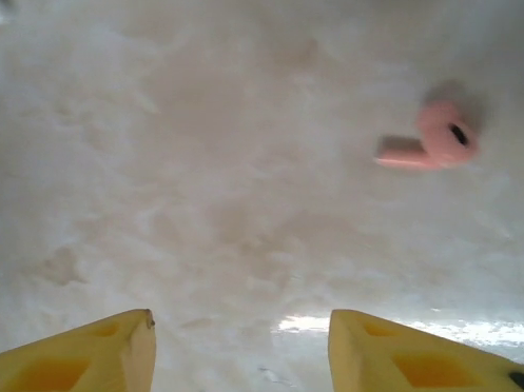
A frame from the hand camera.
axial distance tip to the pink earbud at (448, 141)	5 centimetres
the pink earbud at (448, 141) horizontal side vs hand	Right
